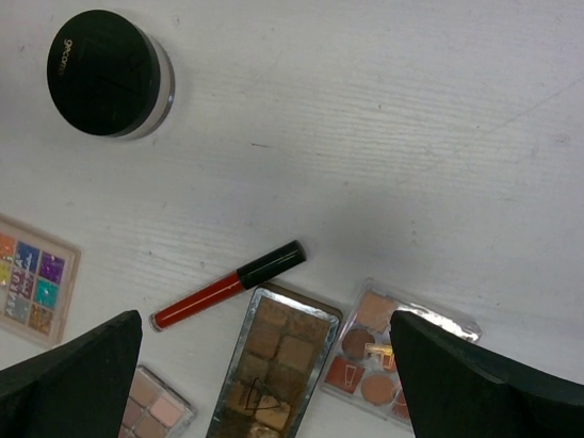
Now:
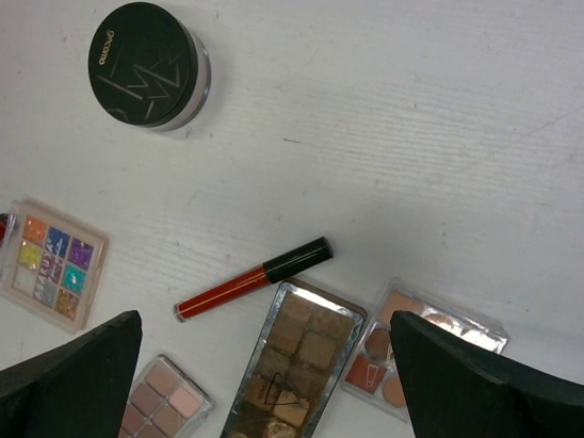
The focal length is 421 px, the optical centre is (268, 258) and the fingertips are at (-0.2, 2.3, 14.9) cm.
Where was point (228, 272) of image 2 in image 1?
[203, 279]
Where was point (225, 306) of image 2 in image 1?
[201, 314]
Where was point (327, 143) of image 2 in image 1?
[295, 146]
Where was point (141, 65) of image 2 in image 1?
[101, 74]
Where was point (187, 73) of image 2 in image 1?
[149, 80]
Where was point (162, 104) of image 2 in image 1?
[126, 113]
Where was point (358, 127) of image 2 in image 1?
[325, 129]
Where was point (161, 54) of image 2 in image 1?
[121, 62]
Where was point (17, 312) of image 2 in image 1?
out of view
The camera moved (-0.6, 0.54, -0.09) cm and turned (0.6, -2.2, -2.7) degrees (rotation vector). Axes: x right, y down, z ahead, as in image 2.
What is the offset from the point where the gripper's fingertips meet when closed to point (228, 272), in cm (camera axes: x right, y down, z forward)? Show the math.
Match in image 1: (203, 279)
Lens distortion: small
With the camera's turn undone = (203, 279) rotated by (-0.6, 2.2, 2.7) degrees = (218, 281)
Parallax in x = 218 - 228 = -10 px
Pixels from centre = 218 - 268 = -50 px
Depth = (focal length * move right - pixels from centre * move ahead) / parallax = (421 * (-0.6) - (-50) * (-0.09)) / (-10) = (-252.6 - 4.5) / (-10) = -257.1 / (-10) = 25.7 cm
Right of the camera = (x - centre x) * depth / focal length = (228 - 268) * 25.7 / 421 = -2.4 cm
Down from the camera = (y - centre y) * depth / focal length = (272 - 258) * 25.7 / 421 = 0.9 cm
Offset = (right, down, depth) - fingertips = (-2.4, 0.9, 25.7) - (-0.2, 2.3, 14.9) = (-2.2, -1.4, 10.8) cm
Would the fingertips close on that exact spot? no
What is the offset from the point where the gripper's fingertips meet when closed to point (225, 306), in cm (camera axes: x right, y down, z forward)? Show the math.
Match in image 1: (201, 314)
Lens distortion: small
With the camera's turn undone = (201, 314) rotated by (-0.6, 2.2, 2.7) degrees = (215, 315)
Parallax in x = 215 - 225 = -10 px
Pixels from centre = 215 - 268 = -53 px
Depth = (focal length * move right - pixels from centre * move ahead) / parallax = (421 * (-0.6) - (-53) * (-0.09)) / (-10) = (-252.6 - 4.77) / (-10) = -257.37 / (-10) = 25.7 cm
Right of the camera = (x - centre x) * depth / focal length = (225 - 268) * 25.7 / 421 = -2.6 cm
Down from the camera = (y - centre y) * depth / focal length = (306 - 258) * 25.7 / 421 = 2.9 cm
Offset = (right, down, depth) - fingertips = (-2.6, 2.9, 25.7) - (-0.2, 2.3, 14.9) = (-2.4, 0.6, 10.8) cm
Would the fingertips close on that exact spot? no
